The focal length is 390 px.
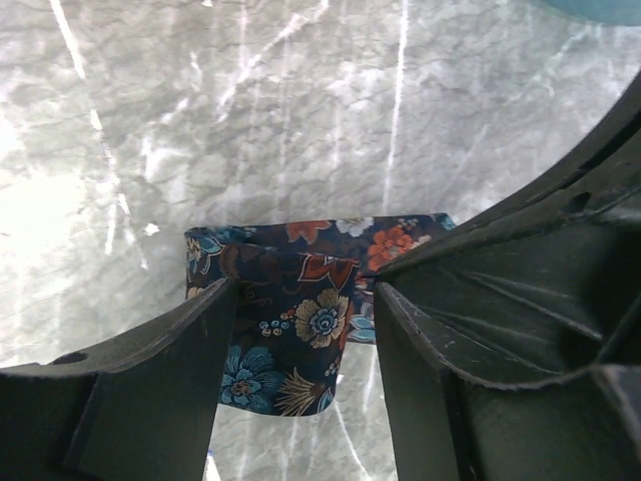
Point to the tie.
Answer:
(300, 321)

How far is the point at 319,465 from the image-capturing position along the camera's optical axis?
24.4 cm

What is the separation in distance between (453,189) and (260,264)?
0.184 m

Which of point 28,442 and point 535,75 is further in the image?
point 535,75

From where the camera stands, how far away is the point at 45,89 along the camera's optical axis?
0.175m

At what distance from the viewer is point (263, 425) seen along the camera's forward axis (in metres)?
0.228

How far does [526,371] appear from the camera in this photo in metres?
0.070

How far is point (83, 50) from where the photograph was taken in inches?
7.11

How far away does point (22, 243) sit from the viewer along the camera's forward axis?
6.84 inches

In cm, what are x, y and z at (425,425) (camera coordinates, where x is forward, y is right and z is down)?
(8.0, 2.2, 3.8)

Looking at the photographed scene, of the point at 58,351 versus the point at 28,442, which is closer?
the point at 28,442

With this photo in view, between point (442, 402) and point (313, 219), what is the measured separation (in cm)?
17.3

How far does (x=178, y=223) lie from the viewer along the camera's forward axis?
202mm

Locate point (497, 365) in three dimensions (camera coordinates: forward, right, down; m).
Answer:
(0.074, 0.034, 0.023)

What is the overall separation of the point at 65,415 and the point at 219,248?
10.6cm

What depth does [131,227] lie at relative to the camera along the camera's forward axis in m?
0.193

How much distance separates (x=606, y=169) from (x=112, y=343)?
0.136 metres

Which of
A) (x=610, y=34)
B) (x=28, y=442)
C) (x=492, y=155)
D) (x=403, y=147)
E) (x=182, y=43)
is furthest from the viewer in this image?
(x=610, y=34)
